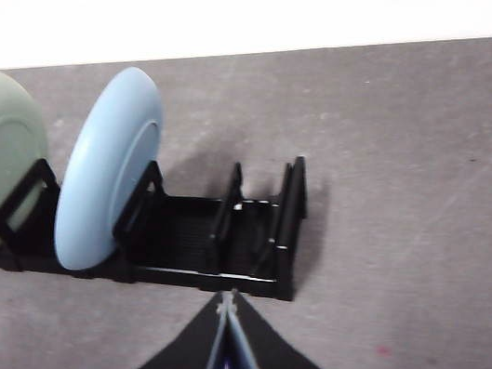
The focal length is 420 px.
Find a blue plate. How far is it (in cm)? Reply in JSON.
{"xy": [115, 148], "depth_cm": 33.0}
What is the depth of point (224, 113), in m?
0.638
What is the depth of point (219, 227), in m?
0.384
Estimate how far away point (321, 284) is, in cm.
40.5
